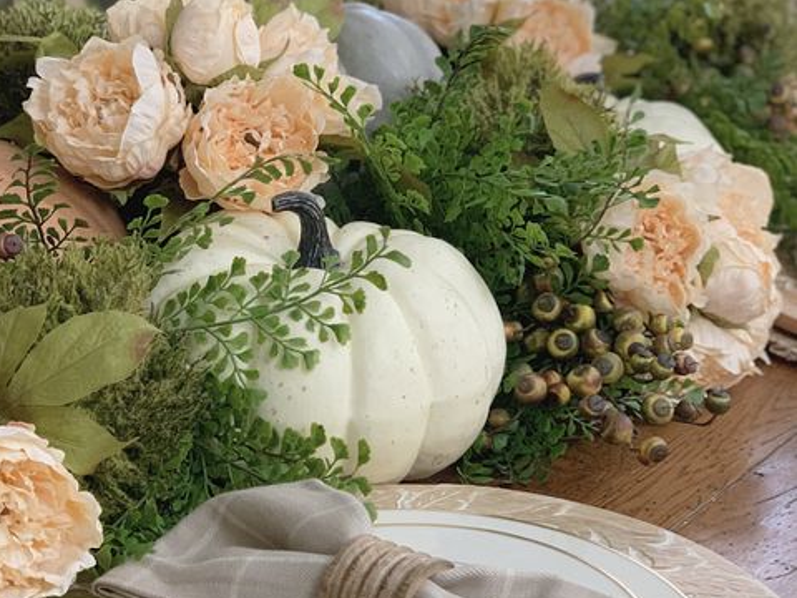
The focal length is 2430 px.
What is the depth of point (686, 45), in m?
1.754
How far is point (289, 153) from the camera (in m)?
1.344
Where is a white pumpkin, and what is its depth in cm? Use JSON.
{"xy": [387, 349], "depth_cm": 128.7}
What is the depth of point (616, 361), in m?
1.348
